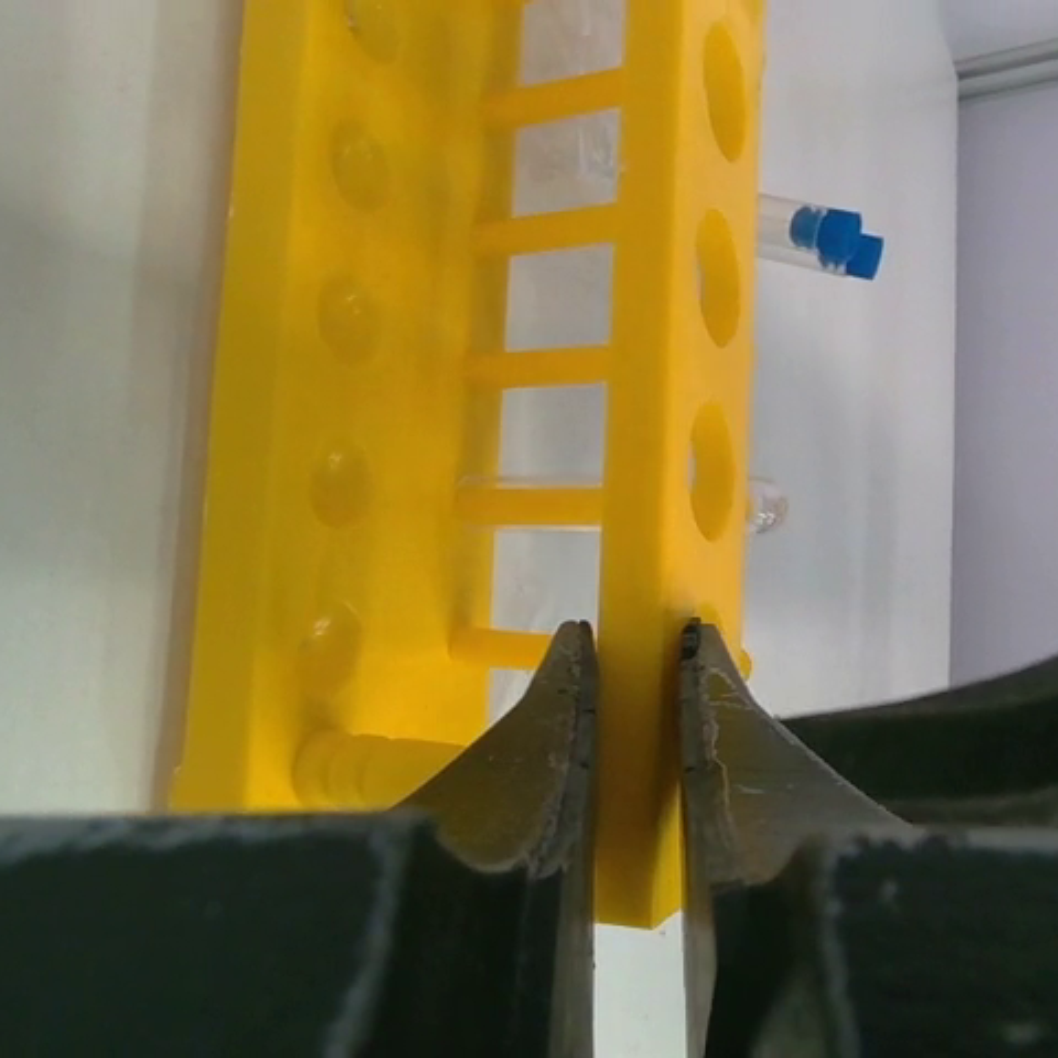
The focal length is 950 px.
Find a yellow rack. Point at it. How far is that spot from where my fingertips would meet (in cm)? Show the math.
Where the fingertips would meet: pixel (642, 645), depth ≈ 14.9 cm
Yellow rack: pixel (353, 644), depth ≈ 18.0 cm
Forward = object depth - fingertip depth = 18.0 - 14.9 = 3.1 cm
Right of the fingertips ≈ -5.5 cm
Down from the fingertips ≈ 0.4 cm
Straight-line distance = sqrt(forward^2 + right^2 + down^2) = sqrt(3.1^2 + (-5.5)^2 + 0.4^2) = 6.3 cm
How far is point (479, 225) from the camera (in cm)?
20.8
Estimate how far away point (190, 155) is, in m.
0.171
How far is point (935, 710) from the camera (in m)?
0.241
